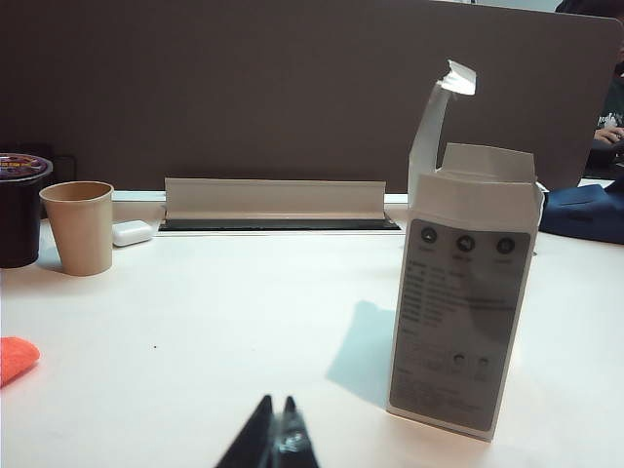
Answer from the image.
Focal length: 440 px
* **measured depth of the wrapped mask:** Not in the image.
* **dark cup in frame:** Y.
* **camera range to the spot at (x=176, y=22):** 65 centimetres.
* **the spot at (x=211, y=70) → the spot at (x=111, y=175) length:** 24 centimetres.
